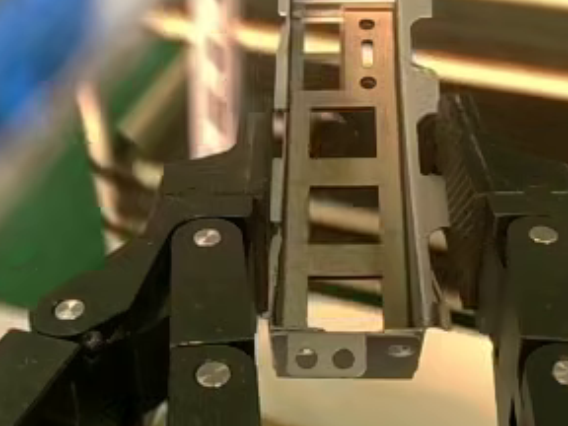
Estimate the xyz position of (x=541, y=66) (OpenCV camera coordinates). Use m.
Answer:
(0.275, -0.157, 0.897)

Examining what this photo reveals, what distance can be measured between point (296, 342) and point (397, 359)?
17mm

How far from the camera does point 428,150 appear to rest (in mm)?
160

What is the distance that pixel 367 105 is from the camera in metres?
0.17

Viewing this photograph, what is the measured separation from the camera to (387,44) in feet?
0.56

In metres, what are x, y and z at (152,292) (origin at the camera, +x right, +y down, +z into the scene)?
(-0.017, 0.010, 0.117)

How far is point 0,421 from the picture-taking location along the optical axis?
93 millimetres

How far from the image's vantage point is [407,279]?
147 mm

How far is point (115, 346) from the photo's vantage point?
10.9cm

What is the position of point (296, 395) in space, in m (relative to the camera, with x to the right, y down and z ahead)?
(0.008, 0.111, 0.545)

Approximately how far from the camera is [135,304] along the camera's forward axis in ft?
0.37

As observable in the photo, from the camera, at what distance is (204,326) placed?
4.08 inches

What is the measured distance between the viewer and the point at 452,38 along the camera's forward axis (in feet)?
3.08
